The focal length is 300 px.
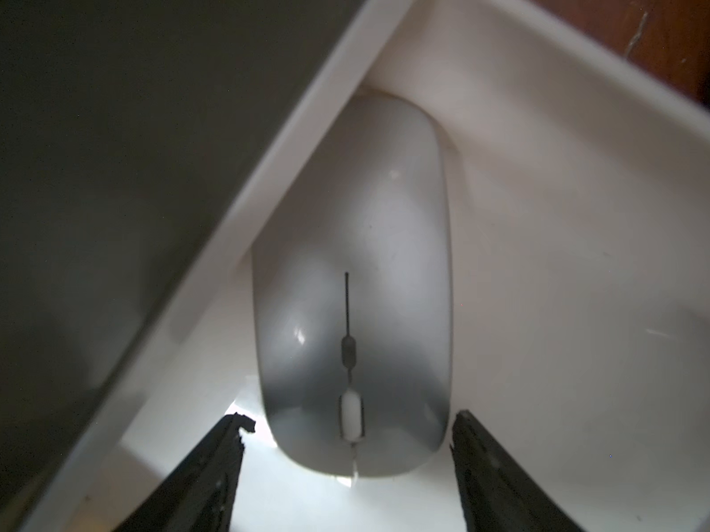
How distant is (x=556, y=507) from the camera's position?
0.061 m

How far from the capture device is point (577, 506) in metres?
0.164

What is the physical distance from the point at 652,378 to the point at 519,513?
0.151 m

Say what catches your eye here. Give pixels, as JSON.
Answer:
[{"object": "shiny silver mouse", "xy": [353, 257]}, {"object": "pulled-out white drawer", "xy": [583, 221]}]

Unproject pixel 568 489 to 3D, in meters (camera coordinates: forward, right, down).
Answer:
(0.164, 0.114, 0.112)

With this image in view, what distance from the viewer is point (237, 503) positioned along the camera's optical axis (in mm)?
179

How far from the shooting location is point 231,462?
8.8 cm

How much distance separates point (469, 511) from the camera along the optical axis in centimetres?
8.5

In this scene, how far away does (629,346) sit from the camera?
0.507 feet

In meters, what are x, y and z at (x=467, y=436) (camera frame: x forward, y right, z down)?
(0.084, 0.031, 0.044)

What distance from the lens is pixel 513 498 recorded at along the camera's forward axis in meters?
0.063

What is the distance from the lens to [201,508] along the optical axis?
73mm
